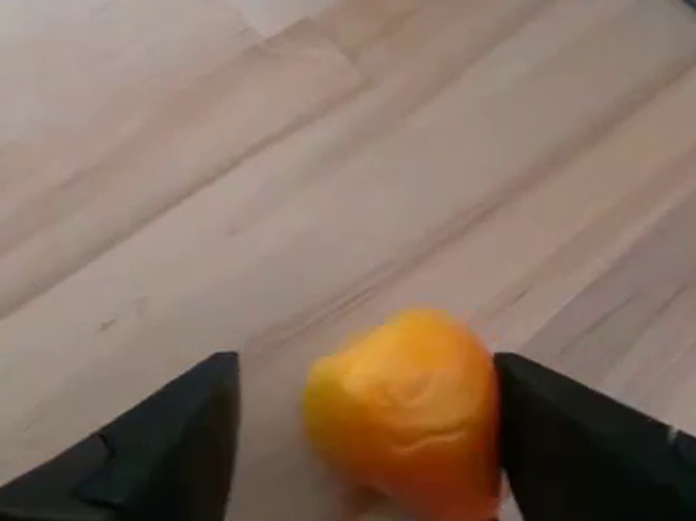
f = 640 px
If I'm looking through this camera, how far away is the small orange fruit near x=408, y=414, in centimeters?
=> approximately 9.2 cm
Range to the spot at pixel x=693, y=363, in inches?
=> approximately 5.0 in
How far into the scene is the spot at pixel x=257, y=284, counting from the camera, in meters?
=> approximately 0.122 m
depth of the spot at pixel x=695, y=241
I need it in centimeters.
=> approximately 13.8 cm
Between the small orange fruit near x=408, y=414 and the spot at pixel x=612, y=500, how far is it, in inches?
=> approximately 1.2 in
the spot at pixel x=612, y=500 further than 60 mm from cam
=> yes
